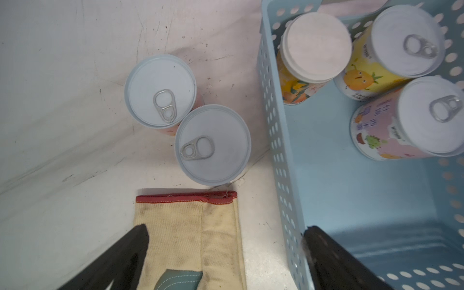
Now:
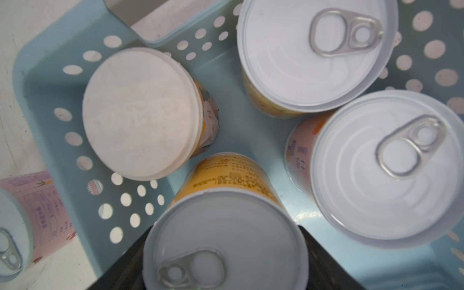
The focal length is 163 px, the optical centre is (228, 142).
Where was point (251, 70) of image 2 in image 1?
[374, 47]
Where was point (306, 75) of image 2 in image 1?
[400, 59]
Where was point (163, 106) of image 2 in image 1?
[336, 43]
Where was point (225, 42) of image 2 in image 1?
hidden
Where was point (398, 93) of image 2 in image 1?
[443, 80]
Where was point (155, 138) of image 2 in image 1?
[327, 57]
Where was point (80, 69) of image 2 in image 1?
[283, 13]
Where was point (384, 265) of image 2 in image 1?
[404, 217]
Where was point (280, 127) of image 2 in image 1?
[350, 105]
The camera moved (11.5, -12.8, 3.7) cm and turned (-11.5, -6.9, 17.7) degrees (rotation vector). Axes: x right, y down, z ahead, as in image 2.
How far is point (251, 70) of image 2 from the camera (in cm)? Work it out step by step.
In image 1: (374, 47)
Lens distortion: small, but non-square pixels can throw off triangulation
Depth ≈ 8.7 cm
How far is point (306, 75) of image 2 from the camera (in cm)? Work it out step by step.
In image 1: (400, 59)
Lens distortion: small, but non-square pixels can throw off triangulation
Depth ≈ 8.5 cm
